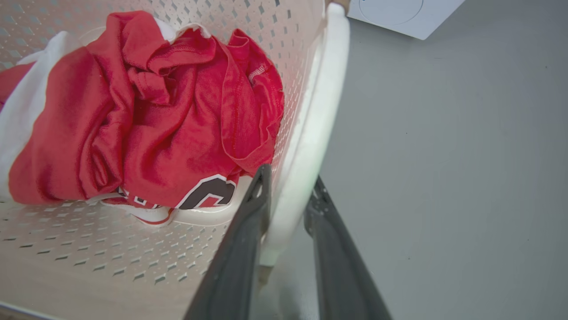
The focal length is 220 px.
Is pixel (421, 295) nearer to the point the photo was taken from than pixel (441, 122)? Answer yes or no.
yes

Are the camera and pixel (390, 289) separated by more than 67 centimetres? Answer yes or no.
no

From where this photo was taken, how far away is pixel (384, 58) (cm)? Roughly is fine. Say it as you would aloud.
fifty-one centimetres

